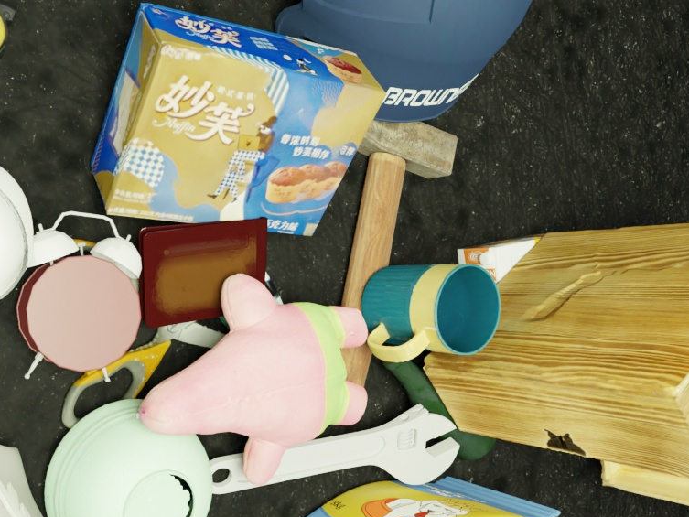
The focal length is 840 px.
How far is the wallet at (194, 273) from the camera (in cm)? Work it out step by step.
Edge pixels: (141, 271), (266, 271)
Physical span: about 10.8 cm
Apparent span = 266 - 141 = 125 px
Depth = focal length * physical span / apparent span = 840 * 10.8 / 125 = 72.6 cm
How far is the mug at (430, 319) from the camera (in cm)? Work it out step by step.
Edge pixels: (362, 313), (500, 313)
Physical span: about 13.0 cm
Apparent span = 500 - 362 = 138 px
Depth = focal length * physical span / apparent span = 840 * 13.0 / 138 = 79.1 cm
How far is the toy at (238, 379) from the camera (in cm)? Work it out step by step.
Edge pixels: (351, 308), (257, 485)
Physical span: about 17.4 cm
Apparent span = sqrt((351 - 257)^2 + (485 - 308)^2) = 200 px
Depth = focal length * physical span / apparent span = 840 * 17.4 / 200 = 73.1 cm
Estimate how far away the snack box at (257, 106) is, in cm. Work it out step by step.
Edge pixels: (109, 102), (352, 160)
Physical span: about 20.9 cm
Apparent span = sqrt((352 - 109)^2 + (160 - 102)^2) = 250 px
Depth = focal length * physical span / apparent span = 840 * 20.9 / 250 = 70.2 cm
